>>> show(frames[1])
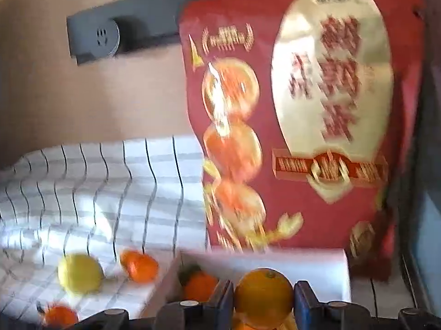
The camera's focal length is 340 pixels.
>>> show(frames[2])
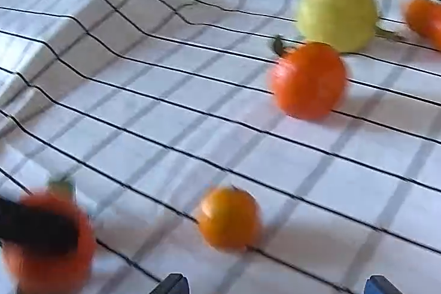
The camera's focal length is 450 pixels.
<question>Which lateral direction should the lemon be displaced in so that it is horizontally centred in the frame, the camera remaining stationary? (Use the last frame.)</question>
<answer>Left</answer>
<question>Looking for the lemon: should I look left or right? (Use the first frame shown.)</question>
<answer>Left</answer>
